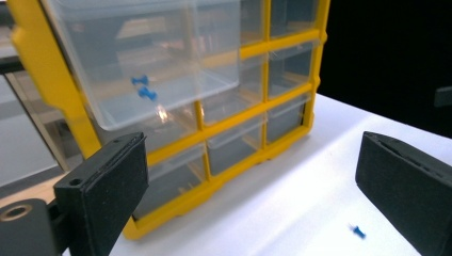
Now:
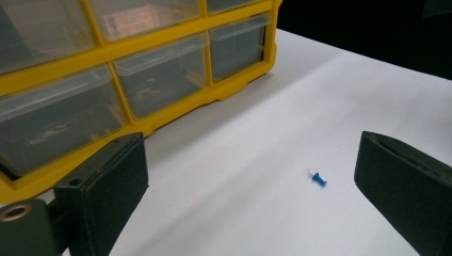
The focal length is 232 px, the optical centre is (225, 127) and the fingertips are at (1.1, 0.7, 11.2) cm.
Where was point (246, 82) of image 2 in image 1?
[290, 144]
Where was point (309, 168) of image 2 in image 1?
[349, 221]
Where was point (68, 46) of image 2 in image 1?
[183, 132]
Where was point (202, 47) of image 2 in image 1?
[261, 123]
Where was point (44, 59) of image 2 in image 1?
[168, 142]
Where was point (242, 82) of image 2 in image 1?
[287, 144]
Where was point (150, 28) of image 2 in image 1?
[231, 114]
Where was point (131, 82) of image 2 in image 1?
[214, 152]
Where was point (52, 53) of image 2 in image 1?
[172, 139]
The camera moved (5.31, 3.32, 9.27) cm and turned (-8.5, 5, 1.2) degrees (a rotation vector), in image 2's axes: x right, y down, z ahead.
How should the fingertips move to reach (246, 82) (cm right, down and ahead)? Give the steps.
In image 1: (290, 144)
Lens distortion: small
With the camera's turn undone = (290, 144) rotated by (8.5, -5, -1.2) degrees = (269, 108)
Shift in y = 108 − 82 = 26 px
Pixels from centre = 108 − 127 = -19 px
Depth = (focal length × move down − pixels from centre × move ahead) / shift = (232 × 3.32 − (-19) × 9.27) / 26 = (770.24 − (-176.13)) / 26 = 946.37 / 26 = 36.4 cm
Right of the camera = (x − centre x) × depth / focal length = (246 − 225) × 36.4 / 232 = 3.3 cm
Down from the camera = (y − centre y) × depth / focal length = (82 − 127) × 36.4 / 232 = -7.1 cm
From the fingertips = (right, down, depth) − fingertips = (3.3, -7.1, 36.4) − (1.1, 0.7, 11.2) = (2.2, -7.8, 25.2) cm
Would closing now pinch that exact spot? no
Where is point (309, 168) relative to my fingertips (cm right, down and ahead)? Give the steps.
In image 1: (349, 221)
Lens distortion: small, but the point shifts too little to triangulate reliably
Depth ≈ 25.0 cm
Right of the camera = (x − centre x) × depth / focal length = (309 − 225) × 25.0 / 232 = 9.1 cm
Down from the camera = (y − centre y) × depth / focal length = (168 − 127) × 25.0 / 232 = 4.4 cm
From the fingertips = (right, down, depth) − fingertips = (9.1, 4.4, 25.0) − (1.1, 0.7, 11.2) = (8.0, 3.7, 13.8) cm
Would closing now pinch that exact spot? no
